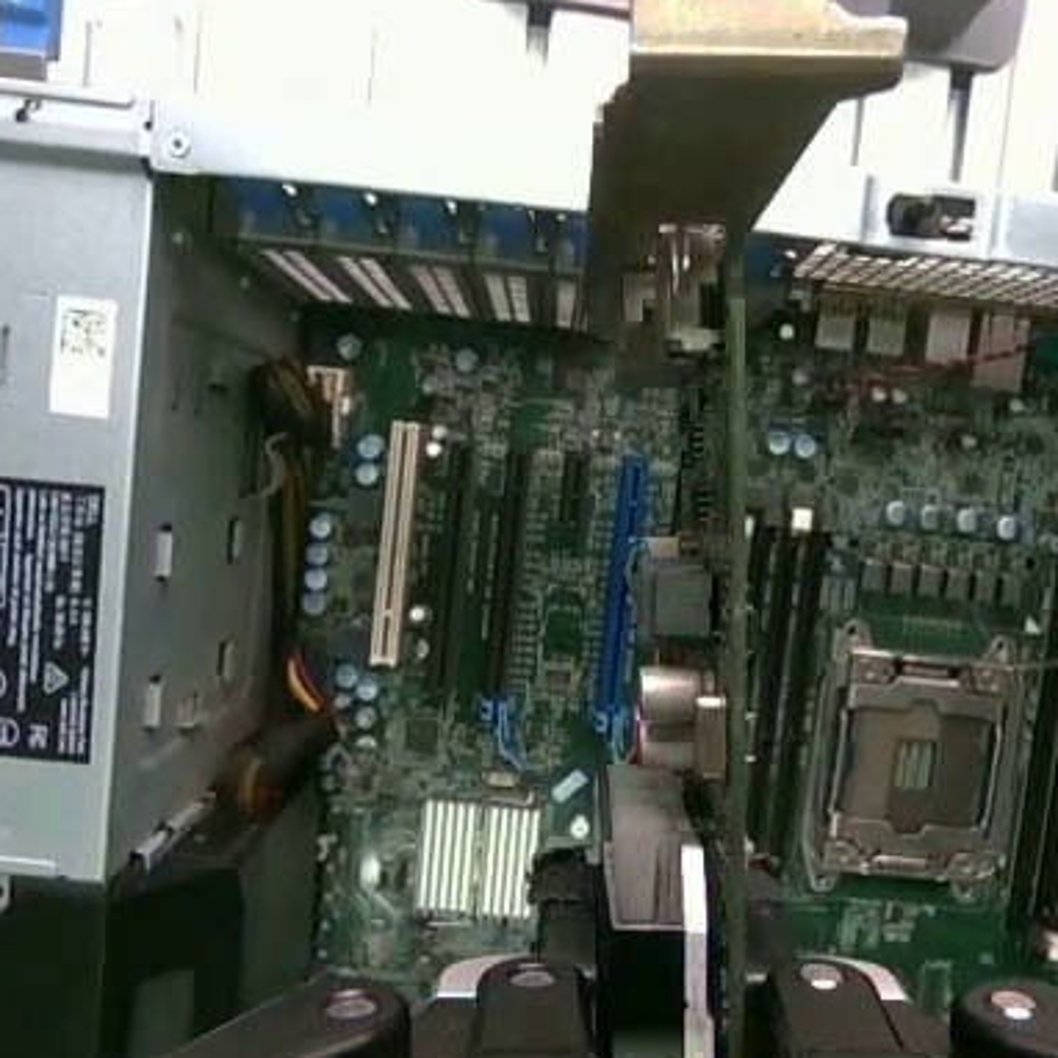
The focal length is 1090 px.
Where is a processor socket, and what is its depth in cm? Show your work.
Position in the image: (915, 751)
Edges: (908, 876), (922, 655)
Size in the image = √((922 − 908)² + (876 − 655)²) = 221 px
True size ≈ 8.2 cm
Depth = focal length × true size ÷ size in the image = 1090 × 8.2 ÷ 221 = 40.4 cm
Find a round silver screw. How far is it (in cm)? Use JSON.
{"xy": [1015, 1006], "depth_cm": 10.4}
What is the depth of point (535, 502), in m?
0.392
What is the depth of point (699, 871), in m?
0.124
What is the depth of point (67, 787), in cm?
25.0
